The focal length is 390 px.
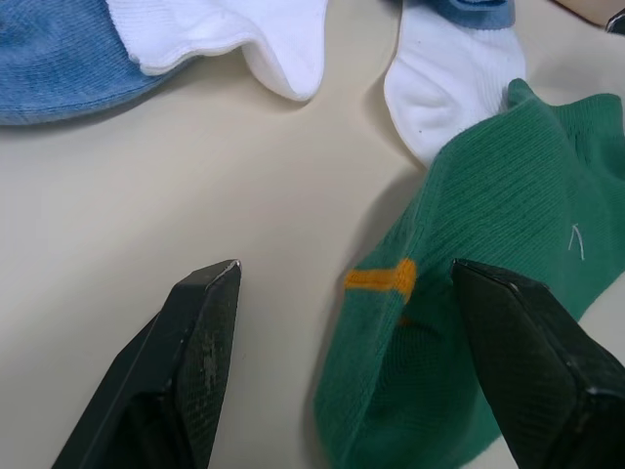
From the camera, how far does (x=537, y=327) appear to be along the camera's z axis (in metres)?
0.063

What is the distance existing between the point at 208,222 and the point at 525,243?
3.54 inches

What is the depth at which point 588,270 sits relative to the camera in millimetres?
127

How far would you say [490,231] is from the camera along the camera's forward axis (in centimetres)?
10.5

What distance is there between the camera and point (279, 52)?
0.148 meters

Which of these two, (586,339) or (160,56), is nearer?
(586,339)

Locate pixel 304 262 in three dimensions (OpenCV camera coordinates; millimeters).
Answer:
(-2, 8, 110)

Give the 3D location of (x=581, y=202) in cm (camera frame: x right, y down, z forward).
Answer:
(9.2, -1.1, 13.0)

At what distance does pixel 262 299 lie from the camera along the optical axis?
101 mm

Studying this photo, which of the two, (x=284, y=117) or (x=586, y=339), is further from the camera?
(x=284, y=117)

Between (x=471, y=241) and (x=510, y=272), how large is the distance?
0.023 m

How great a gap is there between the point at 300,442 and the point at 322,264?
4.6 cm

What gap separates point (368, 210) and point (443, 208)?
1.30 inches

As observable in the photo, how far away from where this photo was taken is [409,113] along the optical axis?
0.152 metres

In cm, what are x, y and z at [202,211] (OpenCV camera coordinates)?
(-3.1, -0.6, 11.0)

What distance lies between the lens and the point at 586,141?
155mm

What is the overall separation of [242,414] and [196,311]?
1.30 inches

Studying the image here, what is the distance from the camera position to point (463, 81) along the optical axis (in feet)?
0.611

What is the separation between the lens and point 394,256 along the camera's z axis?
0.290 feet

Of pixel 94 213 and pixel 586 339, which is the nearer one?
pixel 586 339

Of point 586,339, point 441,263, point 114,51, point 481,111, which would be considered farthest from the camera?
point 481,111

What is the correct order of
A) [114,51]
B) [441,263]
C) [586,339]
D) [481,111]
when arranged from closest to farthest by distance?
1. [586,339]
2. [441,263]
3. [114,51]
4. [481,111]

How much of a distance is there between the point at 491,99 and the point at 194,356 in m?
0.185
